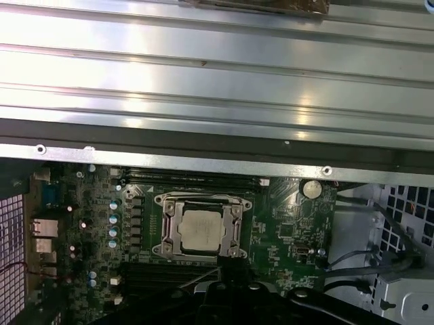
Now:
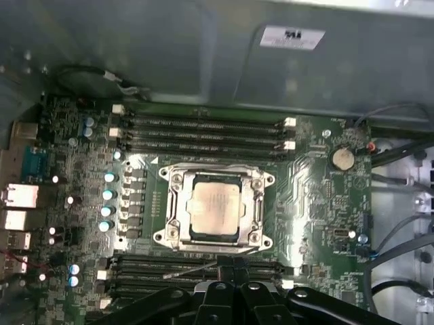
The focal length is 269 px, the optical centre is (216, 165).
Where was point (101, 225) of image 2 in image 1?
[110, 242]
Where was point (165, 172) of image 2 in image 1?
[159, 199]
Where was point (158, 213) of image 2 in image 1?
[155, 232]
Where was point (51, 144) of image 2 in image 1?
[61, 176]
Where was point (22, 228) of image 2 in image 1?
[49, 251]
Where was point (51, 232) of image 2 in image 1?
[72, 249]
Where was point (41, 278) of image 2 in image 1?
[68, 282]
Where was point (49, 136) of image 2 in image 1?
[60, 171]
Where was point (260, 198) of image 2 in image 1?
[238, 222]
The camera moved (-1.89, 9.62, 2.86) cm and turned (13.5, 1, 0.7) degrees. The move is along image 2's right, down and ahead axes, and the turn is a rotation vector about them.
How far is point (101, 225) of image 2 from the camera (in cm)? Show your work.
Same point in image 1: (110, 242)
Lens distortion: small
Corrected for the turn = (110, 242) rotated by (-13.5, -1, -0.7) degrees = (94, 320)
Disparity in y = 320 - 225 = 95 px
Pixels from centre = 320 - 165 = 155 px
Depth = (focal length · move down - pixels from centre · move ahead) / disparity = (269 · 9.62 - 155 · 2.86) / 95 = (2587.78 - 443.3) / 95 = 2144.48 / 95 = 22.6 cm
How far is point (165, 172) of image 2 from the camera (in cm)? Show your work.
Same point in image 1: (159, 199)
Lens distortion: small
Corrected for the turn = (159, 199) rotated by (-13.5, -1, -0.7) degrees = (151, 268)
Disparity in y = 268 - 172 = 96 px
Pixels from centre = 268 - 165 = 103 px
Depth = (focal length · move down - pixels from centre · move ahead) / disparity = (269 · 9.62 - 103 · 2.86) / 96 = (2587.78 - 294.58) / 96 = 2293.2 / 96 = 23.9 cm
